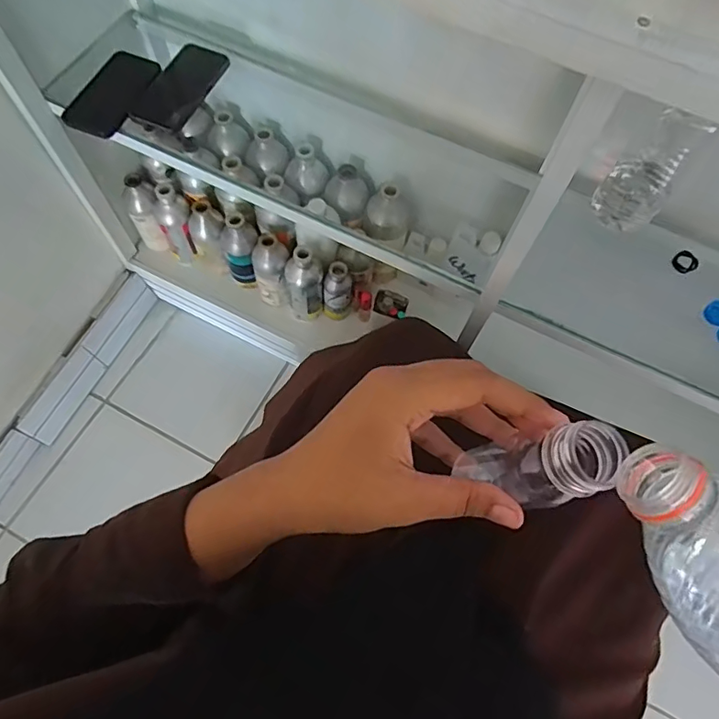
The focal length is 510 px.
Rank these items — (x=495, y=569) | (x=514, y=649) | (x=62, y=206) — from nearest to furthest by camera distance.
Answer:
(x=514, y=649) < (x=495, y=569) < (x=62, y=206)

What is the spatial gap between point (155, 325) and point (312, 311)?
403 mm

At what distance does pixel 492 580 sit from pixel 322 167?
787 mm

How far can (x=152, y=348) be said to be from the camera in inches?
46.32

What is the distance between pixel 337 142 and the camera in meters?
1.076

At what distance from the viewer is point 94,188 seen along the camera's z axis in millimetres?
947

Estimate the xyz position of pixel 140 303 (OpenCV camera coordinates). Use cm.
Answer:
(-49.0, -12.6, 115.1)

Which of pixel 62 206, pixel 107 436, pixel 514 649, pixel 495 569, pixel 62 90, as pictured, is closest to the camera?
pixel 514 649

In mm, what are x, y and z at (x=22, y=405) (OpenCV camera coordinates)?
(-635, 87, 968)

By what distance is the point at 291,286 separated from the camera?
981mm

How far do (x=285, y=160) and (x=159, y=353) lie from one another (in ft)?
1.744

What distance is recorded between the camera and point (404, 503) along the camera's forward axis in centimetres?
25.6

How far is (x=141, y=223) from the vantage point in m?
1.038

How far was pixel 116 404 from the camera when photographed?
3.713 ft

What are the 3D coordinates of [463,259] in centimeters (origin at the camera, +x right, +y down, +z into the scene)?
(19.2, -18.4, 94.9)

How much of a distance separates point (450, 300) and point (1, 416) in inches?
34.32

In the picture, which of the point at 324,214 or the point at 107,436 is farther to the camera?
the point at 107,436

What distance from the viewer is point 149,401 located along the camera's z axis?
1190 mm

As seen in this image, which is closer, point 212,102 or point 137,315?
point 212,102

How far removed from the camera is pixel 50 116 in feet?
2.625

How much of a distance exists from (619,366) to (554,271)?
177 mm

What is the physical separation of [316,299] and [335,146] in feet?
1.110
